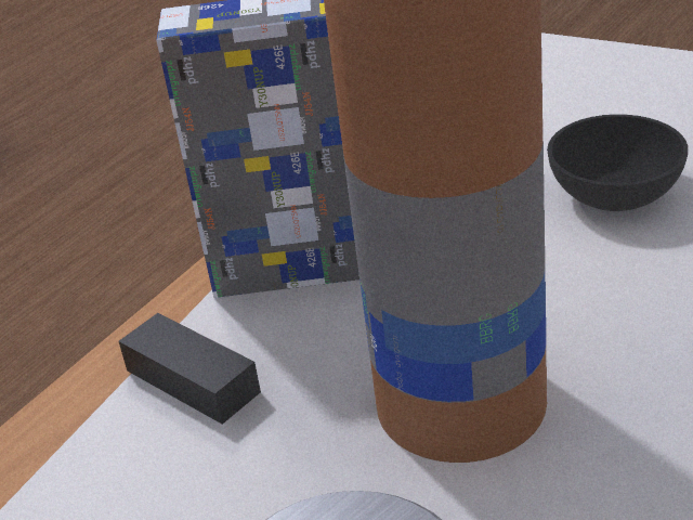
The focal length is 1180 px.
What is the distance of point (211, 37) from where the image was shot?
611 mm

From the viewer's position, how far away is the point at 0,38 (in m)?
2.608

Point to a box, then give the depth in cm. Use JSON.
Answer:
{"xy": [260, 142], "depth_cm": 64.9}

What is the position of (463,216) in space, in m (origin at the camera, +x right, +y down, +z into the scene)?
(0.049, -0.018, 0.494)

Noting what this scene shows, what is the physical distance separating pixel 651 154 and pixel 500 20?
338 mm

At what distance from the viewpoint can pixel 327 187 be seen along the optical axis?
0.669 m

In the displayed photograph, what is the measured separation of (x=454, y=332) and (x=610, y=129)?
0.957 feet

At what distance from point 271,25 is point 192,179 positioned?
0.337ft

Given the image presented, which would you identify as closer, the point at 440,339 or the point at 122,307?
the point at 440,339

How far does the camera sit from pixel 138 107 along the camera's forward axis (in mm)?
2266

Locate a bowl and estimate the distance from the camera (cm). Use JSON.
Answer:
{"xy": [617, 160], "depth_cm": 76.9}

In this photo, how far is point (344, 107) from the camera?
1.616ft

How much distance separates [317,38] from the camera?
615 mm

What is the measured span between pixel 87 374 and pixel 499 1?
1.122ft

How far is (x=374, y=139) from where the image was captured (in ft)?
1.589

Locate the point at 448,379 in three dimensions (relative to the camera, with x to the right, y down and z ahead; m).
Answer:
(0.047, 0.055, 0.548)

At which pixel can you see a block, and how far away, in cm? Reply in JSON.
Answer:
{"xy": [191, 367], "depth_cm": 62.6}

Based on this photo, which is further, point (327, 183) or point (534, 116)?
point (327, 183)

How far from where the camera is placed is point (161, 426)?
0.624 meters
